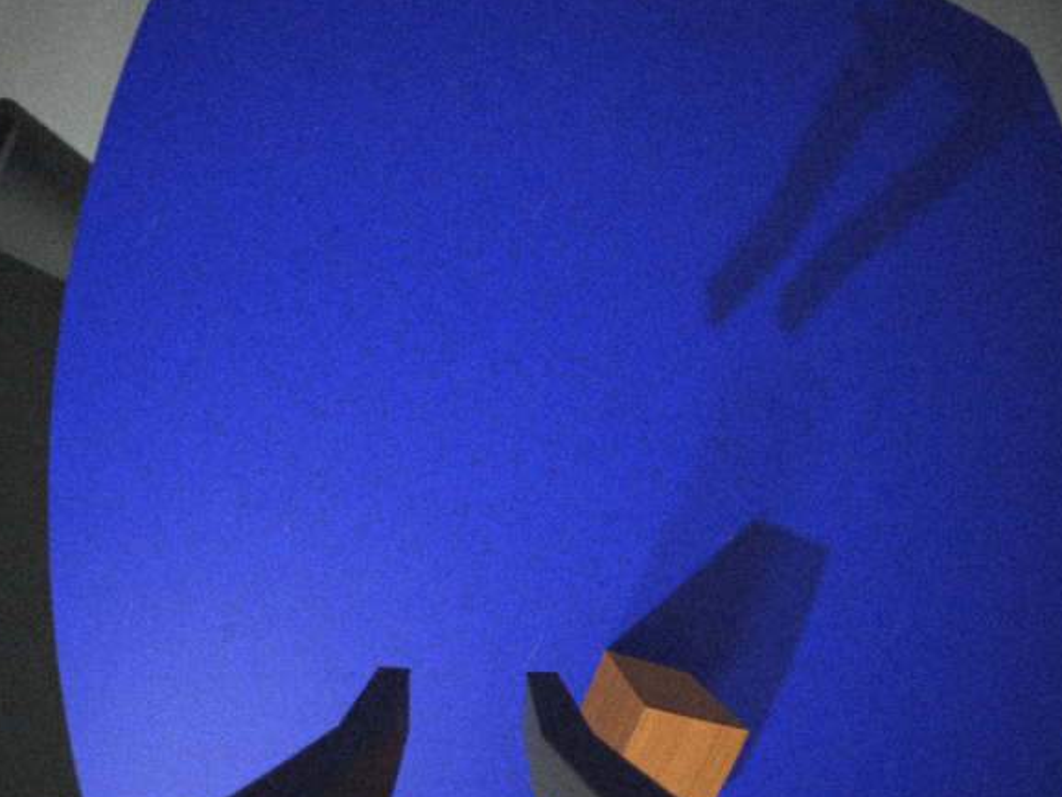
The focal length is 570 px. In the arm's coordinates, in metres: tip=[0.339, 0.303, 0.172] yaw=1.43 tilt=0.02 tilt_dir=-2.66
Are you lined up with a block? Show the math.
Block: pixel (661, 744)
Going straight down, the gripper lands at: (474, 590)
Gap right in the image ~ 0.062 m
Gap up in the image ~ -0.039 m
Image right, in the arm's axes = (cos(yaw), sin(yaw)) = (cos(1.43), sin(1.43)) = (0.140, 0.990)
Image up, in the arm's axes = (-sin(yaw), cos(yaw)) = (-0.990, 0.140)
Move = gap right * image right + gap up * image up = 0.062 * (0.140, 0.990) + (-0.039) * (-0.990, 0.140) = (0.047, 0.056) m
Target = tip + move = (0.339, 0.303) + (0.047, 0.056) = (0.386, 0.359) m
Distance to move = sqrt(0.047**2 + 0.056**2) = 0.073 m
Lined up (within 0.02 m)? 0.073 >= 0.02, so no
